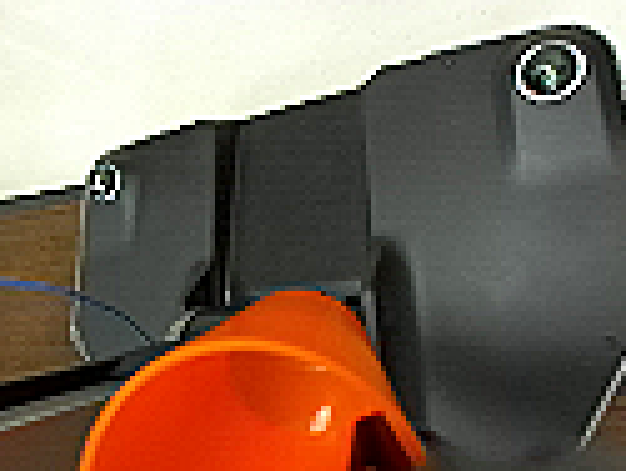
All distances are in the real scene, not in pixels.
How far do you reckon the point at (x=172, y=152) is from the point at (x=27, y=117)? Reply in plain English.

They're about 77.3 cm apart.

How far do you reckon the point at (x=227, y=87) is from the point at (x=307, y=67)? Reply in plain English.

They're about 17.5 cm apart.

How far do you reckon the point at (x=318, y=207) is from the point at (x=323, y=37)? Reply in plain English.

They're about 44.3 cm apart.

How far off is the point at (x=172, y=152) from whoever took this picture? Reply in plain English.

Roughly 58.9 cm.

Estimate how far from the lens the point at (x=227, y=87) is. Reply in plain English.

About 89.5 cm.

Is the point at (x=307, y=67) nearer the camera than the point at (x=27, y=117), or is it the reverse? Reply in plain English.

The point at (x=307, y=67) sits closer.

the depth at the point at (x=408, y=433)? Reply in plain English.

Around 10.1 cm.

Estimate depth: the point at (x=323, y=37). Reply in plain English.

About 81.4 cm from the camera.

